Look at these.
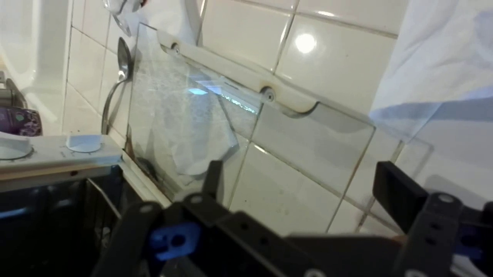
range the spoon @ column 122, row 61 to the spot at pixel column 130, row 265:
37.5 centimetres.
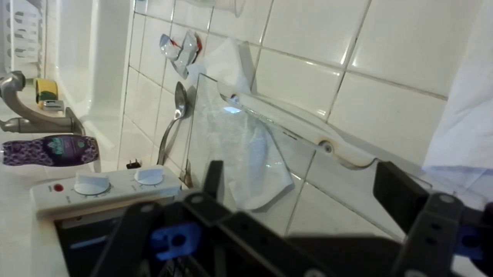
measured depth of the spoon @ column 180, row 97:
43.7 centimetres.
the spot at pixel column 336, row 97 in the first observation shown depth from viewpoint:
20.7 centimetres.
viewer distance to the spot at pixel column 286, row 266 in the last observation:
7.2 centimetres.
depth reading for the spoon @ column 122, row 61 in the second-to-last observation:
39.7 centimetres.
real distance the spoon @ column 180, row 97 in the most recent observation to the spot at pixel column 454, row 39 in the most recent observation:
34.6 centimetres.
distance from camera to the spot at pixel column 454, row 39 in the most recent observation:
19.4 centimetres.
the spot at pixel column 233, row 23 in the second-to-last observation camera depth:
27.0 centimetres.
